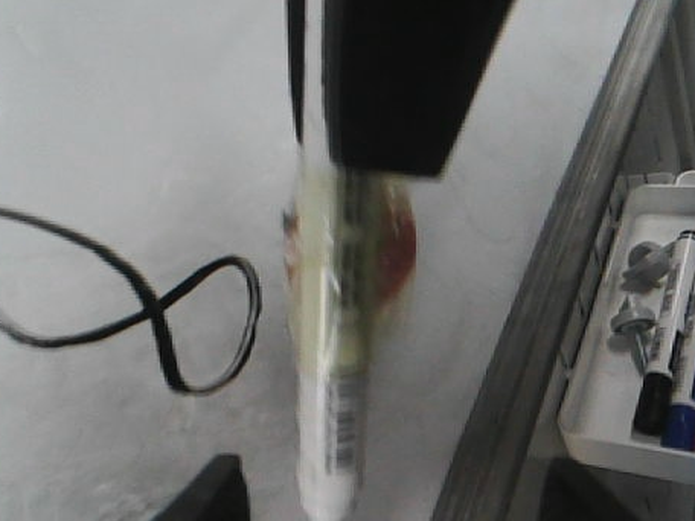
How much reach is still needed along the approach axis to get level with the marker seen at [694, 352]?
The marker seen at [694, 352]: 28.3 cm.

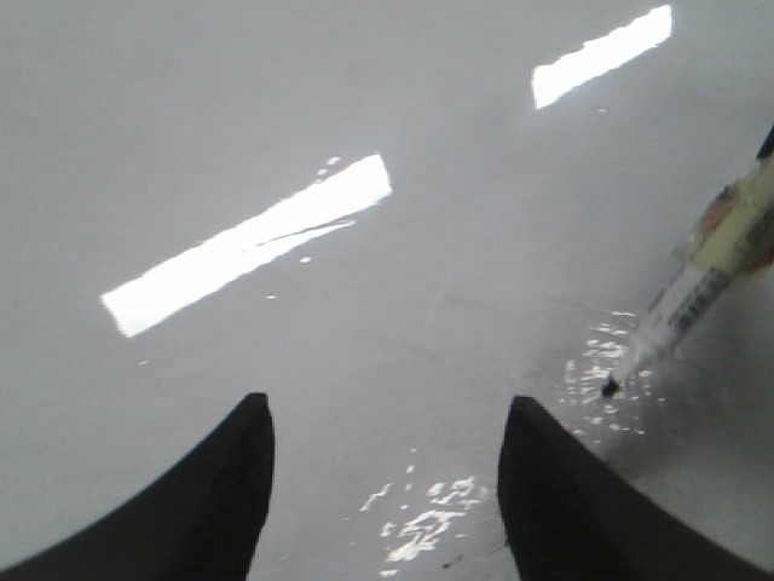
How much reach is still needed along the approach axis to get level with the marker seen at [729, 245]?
The marker seen at [729, 245]: 10.7 cm.

